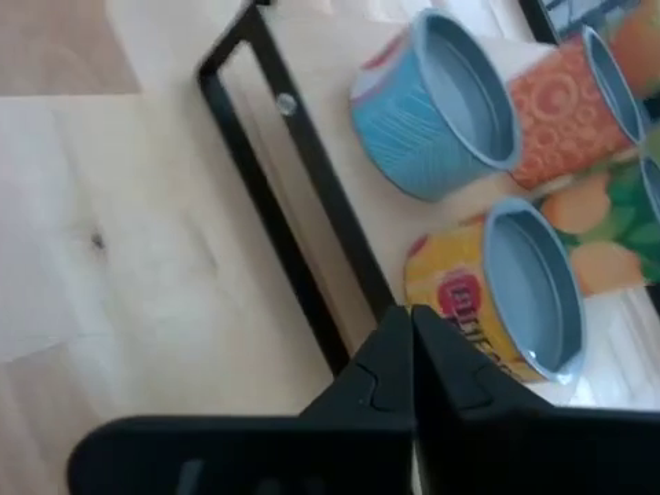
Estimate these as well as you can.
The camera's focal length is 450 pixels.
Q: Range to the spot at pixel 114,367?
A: 5.1 in
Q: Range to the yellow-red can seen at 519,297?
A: 6.1 in
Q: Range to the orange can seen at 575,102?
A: 7.8 in
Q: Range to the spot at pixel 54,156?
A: 5.4 in
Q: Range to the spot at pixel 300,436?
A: 1.4 in
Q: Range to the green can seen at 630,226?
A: 7.5 in
